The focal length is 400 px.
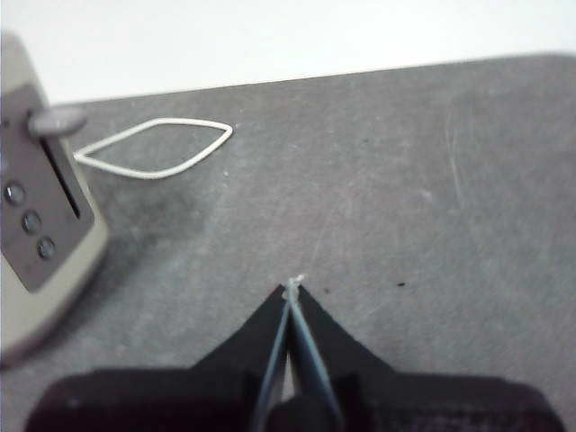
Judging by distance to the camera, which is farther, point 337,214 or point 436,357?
point 337,214

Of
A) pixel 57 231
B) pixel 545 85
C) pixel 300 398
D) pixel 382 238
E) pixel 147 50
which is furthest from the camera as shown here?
pixel 147 50

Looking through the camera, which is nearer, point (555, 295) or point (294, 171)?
point (555, 295)

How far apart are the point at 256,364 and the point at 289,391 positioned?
16.4 centimetres

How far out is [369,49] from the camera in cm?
68.2

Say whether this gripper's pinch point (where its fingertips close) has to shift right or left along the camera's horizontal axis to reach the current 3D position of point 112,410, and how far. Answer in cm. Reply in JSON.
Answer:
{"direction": "left", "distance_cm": 2.4}

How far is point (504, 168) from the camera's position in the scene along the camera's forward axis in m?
0.393

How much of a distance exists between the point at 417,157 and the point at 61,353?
0.362 metres

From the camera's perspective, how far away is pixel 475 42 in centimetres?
67.3

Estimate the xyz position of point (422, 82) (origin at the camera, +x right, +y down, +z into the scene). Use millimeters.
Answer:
(193, -201, 619)

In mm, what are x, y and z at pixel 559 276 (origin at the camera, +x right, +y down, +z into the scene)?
(178, 42, 275)

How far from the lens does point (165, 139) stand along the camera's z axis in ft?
1.818

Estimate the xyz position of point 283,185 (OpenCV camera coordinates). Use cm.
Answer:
(-1.3, -3.0, 41.8)

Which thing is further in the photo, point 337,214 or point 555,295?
point 337,214

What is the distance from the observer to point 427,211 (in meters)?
0.352

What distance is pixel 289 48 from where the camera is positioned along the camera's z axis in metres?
0.682

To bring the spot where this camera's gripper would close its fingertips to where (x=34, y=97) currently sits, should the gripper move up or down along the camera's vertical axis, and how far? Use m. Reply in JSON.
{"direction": "up", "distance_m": 0.104}

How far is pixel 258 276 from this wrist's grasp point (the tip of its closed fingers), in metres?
0.191

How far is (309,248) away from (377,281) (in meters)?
0.065

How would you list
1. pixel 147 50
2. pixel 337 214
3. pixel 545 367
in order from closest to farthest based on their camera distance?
1. pixel 545 367
2. pixel 337 214
3. pixel 147 50

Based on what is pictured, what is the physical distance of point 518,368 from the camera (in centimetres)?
22.6

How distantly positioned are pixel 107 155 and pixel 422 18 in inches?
20.51

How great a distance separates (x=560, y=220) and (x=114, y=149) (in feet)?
1.675

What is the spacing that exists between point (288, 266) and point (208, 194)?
0.147 meters

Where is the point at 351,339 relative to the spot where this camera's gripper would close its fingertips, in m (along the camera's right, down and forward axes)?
(0.012, -0.001, -0.029)

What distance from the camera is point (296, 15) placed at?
65.4 cm

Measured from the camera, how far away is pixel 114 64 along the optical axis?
0.703m
